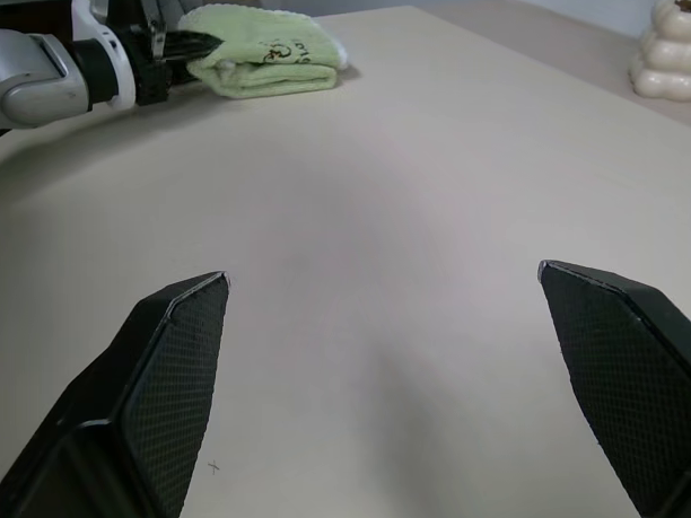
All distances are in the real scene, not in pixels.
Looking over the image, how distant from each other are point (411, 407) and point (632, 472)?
0.130 meters

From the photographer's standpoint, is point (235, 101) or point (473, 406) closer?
point (473, 406)

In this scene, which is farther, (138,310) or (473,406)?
(473,406)

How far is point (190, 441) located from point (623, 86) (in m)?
0.578

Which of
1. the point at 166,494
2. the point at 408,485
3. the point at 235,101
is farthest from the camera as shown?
the point at 235,101

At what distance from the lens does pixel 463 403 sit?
196mm

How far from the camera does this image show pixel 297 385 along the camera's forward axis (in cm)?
20.8

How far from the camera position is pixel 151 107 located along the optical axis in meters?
0.437

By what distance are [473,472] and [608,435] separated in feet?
0.363

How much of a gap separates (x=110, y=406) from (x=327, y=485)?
0.140m

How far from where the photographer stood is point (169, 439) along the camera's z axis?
0.067 meters

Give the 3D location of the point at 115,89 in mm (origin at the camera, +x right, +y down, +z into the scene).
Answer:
(-189, -139, 357)

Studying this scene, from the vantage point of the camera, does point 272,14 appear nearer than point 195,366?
No

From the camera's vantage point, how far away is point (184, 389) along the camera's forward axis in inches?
2.89

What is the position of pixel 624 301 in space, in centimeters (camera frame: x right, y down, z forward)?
(4.7, 0.7, 7.4)

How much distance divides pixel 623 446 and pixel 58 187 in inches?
15.22

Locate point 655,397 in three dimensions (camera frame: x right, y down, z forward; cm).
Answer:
(4.6, 2.1, 6.6)

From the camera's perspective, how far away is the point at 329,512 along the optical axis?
16.8 cm

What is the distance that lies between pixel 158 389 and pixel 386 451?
0.459ft

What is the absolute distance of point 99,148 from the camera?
0.379 metres

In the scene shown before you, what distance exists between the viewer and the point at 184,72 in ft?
1.388

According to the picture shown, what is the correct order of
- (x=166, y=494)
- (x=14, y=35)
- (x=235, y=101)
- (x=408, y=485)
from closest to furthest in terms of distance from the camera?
(x=166, y=494) → (x=408, y=485) → (x=14, y=35) → (x=235, y=101)

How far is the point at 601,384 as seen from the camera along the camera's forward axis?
0.079m
